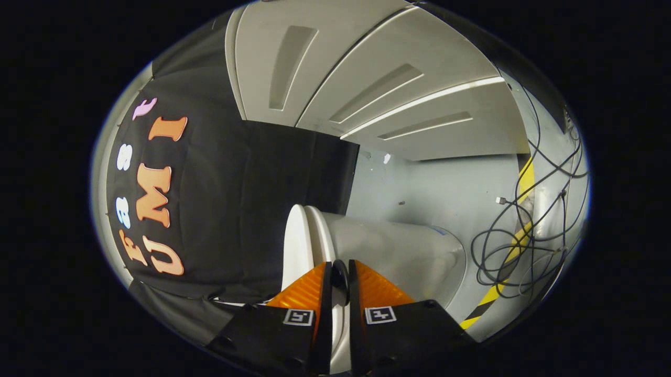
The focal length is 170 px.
dist the point at [241, 156] to the point at [239, 138] (cm): 10
the point at [235, 175] depth estimate (cm): 73
the point at [232, 194] depth from viewpoint (cm): 74
the point at [215, 215] range from camera (cm): 72
the point at [215, 180] range from camera (cm): 68
the point at [239, 138] depth value (cm): 69
